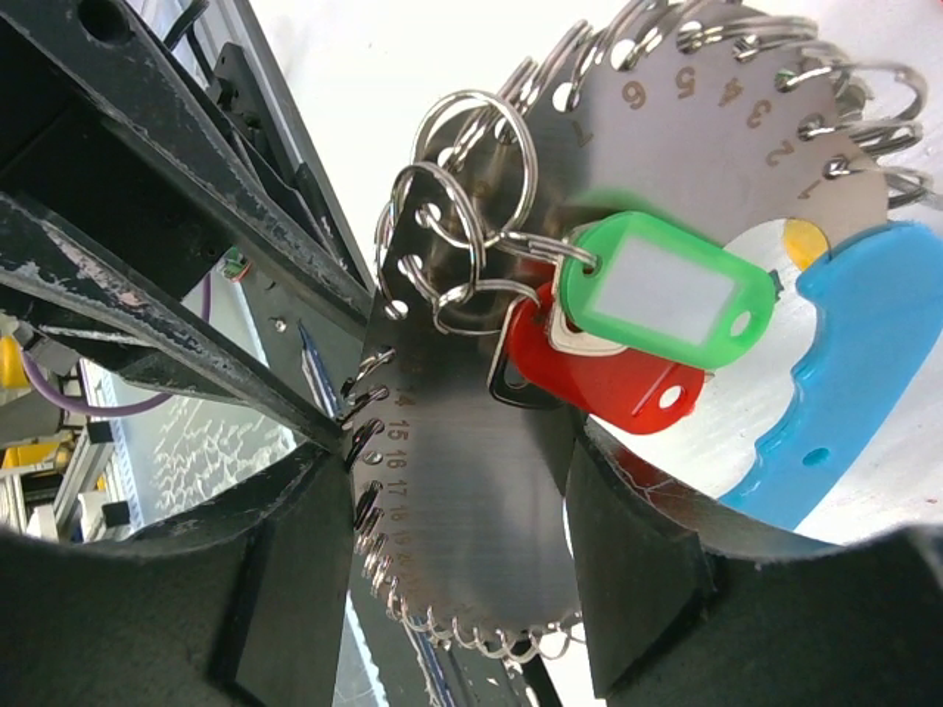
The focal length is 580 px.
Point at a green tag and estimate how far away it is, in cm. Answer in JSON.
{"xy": [671, 289], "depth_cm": 10.3}
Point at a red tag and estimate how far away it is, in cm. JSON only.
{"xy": [621, 389], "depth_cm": 11.4}
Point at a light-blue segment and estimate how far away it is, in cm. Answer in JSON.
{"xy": [840, 370], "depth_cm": 11.9}
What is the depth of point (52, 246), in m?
0.099
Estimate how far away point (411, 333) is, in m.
0.109
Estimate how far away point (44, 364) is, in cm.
15.1
